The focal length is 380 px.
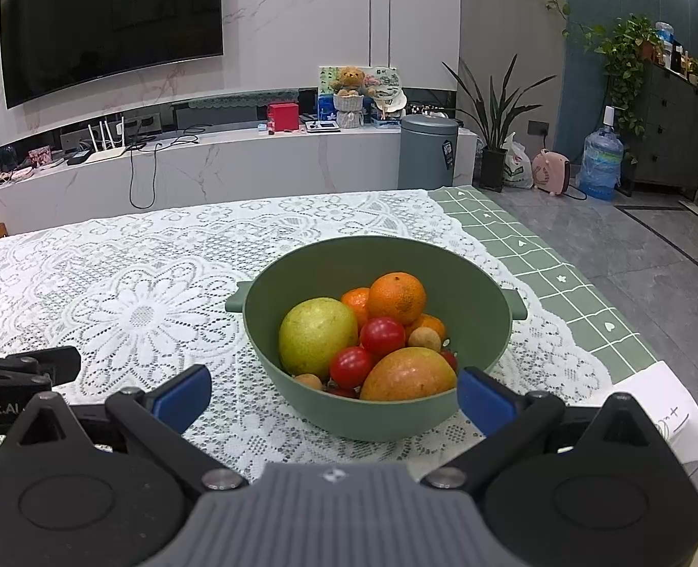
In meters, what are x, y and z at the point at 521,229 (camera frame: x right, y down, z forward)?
(0.287, -0.089, 0.585)

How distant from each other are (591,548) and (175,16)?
1.912 m

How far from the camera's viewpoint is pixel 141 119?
155.9 cm

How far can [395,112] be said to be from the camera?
68.45 inches

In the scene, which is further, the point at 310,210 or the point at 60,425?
the point at 310,210

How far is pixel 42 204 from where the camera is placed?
1.402 metres

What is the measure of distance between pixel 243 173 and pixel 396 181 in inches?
28.10

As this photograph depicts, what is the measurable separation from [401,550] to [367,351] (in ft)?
0.777

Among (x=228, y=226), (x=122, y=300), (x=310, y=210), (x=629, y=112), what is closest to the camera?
(x=122, y=300)

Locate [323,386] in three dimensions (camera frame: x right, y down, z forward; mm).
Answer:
(-19, 79, 286)

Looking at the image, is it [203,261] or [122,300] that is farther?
[203,261]

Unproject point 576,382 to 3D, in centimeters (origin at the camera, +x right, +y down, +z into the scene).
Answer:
(21.5, 9.3, 30.7)

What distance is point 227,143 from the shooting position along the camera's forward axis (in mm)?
1513

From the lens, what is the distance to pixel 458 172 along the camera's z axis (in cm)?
181.1

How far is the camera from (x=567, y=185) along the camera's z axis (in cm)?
189.8

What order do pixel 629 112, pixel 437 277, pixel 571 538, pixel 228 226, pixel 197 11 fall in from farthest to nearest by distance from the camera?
pixel 629 112
pixel 197 11
pixel 228 226
pixel 437 277
pixel 571 538

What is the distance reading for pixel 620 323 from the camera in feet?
1.223

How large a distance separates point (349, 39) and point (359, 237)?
5.526ft

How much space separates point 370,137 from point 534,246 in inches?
50.29

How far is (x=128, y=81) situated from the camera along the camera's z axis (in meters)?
1.434

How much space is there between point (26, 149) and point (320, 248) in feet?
7.378

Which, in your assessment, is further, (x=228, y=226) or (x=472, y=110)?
(x=472, y=110)

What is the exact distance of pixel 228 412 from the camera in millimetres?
284
